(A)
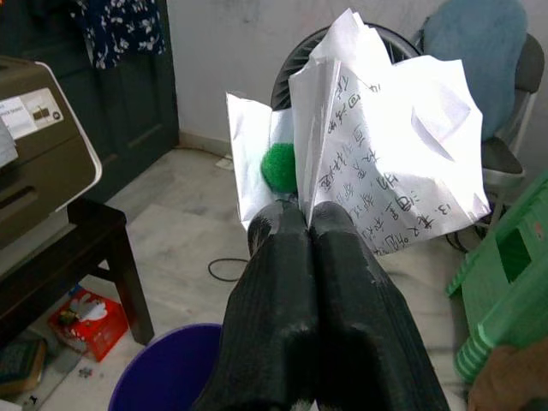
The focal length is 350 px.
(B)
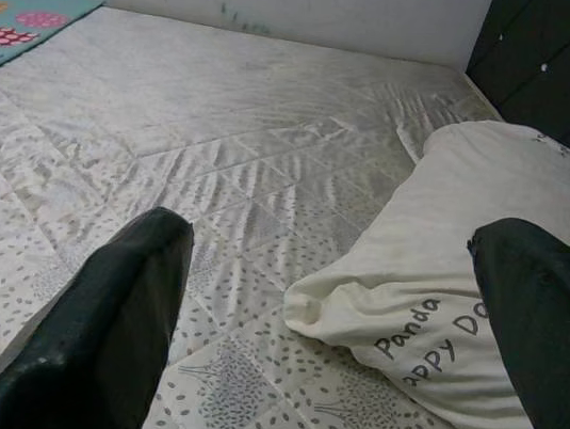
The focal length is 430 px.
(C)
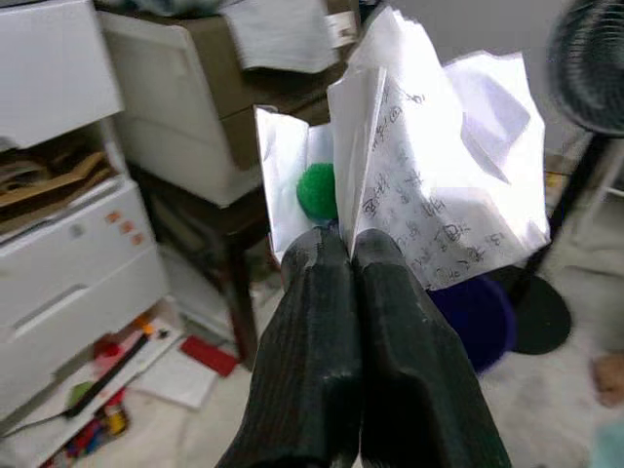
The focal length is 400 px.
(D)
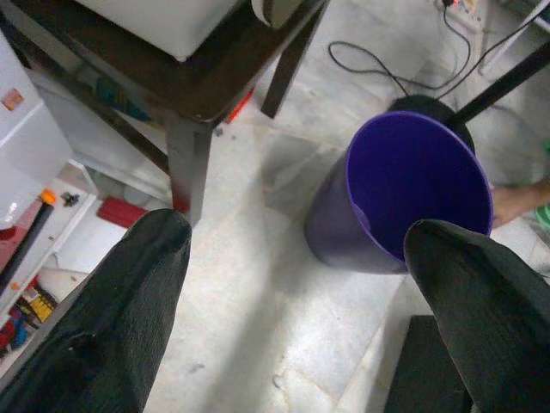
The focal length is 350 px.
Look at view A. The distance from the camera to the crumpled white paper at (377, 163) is 10.9 cm.
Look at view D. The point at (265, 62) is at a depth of 40.3 cm.
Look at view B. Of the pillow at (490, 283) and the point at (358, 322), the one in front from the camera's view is the pillow at (490, 283).
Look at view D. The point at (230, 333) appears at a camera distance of 71.7 cm.
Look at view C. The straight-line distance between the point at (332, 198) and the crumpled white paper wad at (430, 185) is 2.9 cm.
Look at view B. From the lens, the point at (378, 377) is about 51.2 cm away.
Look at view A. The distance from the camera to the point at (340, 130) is 11.4 cm.
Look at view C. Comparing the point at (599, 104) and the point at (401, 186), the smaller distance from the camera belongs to the point at (401, 186).
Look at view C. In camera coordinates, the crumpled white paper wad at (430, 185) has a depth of 10.5 cm.
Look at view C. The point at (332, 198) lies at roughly 12.0 cm from the camera.
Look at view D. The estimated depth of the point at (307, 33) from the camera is 64.6 cm.
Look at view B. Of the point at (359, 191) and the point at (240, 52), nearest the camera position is the point at (359, 191).
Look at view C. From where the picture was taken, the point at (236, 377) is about 93.7 cm away.
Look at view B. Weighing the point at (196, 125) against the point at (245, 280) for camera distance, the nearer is the point at (245, 280).
